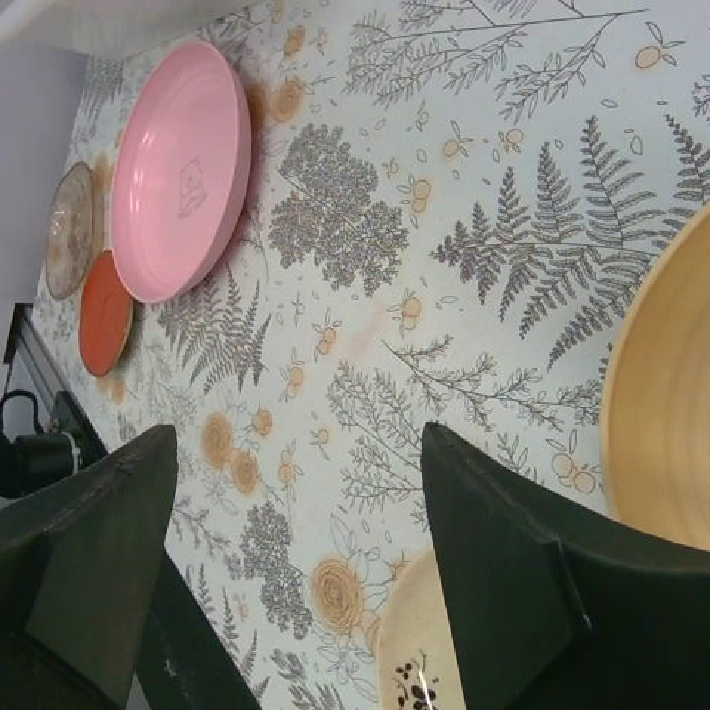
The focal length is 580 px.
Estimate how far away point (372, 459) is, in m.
0.31
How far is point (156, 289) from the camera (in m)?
0.47
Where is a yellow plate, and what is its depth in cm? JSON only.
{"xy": [690, 432], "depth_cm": 19.2}
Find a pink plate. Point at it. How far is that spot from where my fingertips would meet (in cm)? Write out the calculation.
Where the fingertips would meet: pixel (298, 436), depth ≈ 14.9 cm
Pink plate: pixel (182, 166), depth ≈ 47.2 cm
Forward = object depth - fingertip depth = 47.2 - 14.9 = 32.3 cm
Right of the fingertips ≈ -9.7 cm
Down from the fingertips ≈ -17.8 cm
Total distance = √(forward² + right² + down²) = √(32.3² + (-9.7)² + (-17.8)²) = 38.1 cm
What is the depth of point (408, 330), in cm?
29.6
